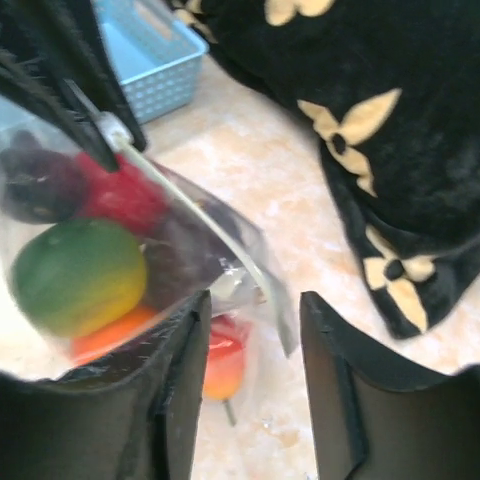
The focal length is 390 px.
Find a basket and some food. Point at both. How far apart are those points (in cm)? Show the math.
Basket: pixel (156, 54), depth ~ 53.2 cm
Food: pixel (78, 275), depth ~ 21.6 cm
Offset in the image plane ~ 28.0 cm
Depth offset = 53.2 - 21.6 = 31.6 cm
Total distance = sqrt(offset in the image plane**2 + depth offset**2) = sqrt(28.0**2 + 31.6**2) = 42.2 cm
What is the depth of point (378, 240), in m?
0.49
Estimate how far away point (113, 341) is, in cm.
23.8
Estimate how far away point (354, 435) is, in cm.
6.5
